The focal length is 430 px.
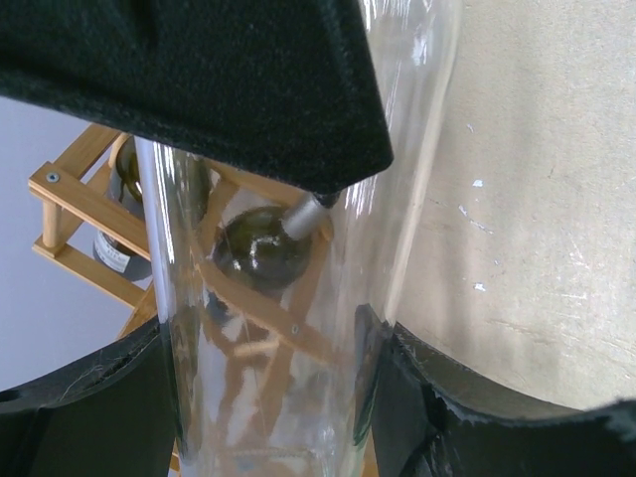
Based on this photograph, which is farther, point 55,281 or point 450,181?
point 55,281

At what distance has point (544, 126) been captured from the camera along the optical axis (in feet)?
0.824

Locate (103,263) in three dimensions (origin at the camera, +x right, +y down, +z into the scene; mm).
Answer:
(-207, 24, 401)

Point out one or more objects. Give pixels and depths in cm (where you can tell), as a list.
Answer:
- wooden rack (80, 198): 28.8 cm
- glass (265, 248)
- bottle (269, 417)

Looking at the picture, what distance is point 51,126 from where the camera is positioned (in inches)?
20.75

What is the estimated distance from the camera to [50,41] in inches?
1.75

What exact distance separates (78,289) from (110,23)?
2.036 feet

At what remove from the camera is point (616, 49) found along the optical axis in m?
0.219

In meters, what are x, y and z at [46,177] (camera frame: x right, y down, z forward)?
(-0.185, -0.042, 0.282)

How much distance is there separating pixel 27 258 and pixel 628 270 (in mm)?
618

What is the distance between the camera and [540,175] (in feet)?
0.844

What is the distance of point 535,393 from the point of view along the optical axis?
27.9 cm

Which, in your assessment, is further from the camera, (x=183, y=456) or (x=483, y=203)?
(x=483, y=203)

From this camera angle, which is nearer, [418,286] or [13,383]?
[418,286]

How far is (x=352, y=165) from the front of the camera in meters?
0.064

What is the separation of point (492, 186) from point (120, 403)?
262 millimetres

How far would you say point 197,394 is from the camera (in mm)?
115

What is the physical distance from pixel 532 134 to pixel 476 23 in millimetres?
81
